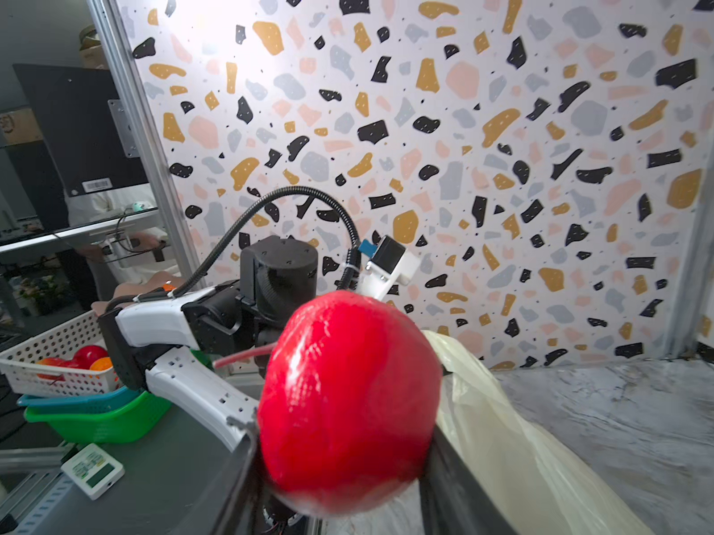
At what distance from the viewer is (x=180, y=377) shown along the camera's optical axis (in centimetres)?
40.6

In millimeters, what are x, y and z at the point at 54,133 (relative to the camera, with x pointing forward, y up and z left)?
(553, 244, 589)

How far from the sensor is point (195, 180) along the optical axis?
1.987ft

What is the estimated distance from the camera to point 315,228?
0.633 meters

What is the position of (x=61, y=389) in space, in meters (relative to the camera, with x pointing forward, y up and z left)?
(0.533, -0.212, 0.549)

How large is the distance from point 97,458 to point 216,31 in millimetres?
761

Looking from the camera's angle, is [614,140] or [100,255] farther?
[100,255]

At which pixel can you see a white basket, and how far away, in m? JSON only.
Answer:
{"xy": [51, 350], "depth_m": 0.608}

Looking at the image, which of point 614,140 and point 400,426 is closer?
point 400,426

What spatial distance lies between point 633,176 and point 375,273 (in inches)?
22.50

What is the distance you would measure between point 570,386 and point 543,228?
28.2 cm

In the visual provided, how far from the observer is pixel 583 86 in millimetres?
528

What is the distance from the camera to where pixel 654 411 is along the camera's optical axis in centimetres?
51.8

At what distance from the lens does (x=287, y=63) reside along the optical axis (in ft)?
1.766

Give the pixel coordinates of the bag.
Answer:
(501,439)

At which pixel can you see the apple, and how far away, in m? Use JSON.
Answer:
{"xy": [348, 398], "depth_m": 0.067}

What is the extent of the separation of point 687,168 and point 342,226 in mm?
621

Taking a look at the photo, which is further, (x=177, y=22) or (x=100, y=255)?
(x=100, y=255)

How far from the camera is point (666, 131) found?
21.20 inches

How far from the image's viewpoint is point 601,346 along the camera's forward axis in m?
0.677
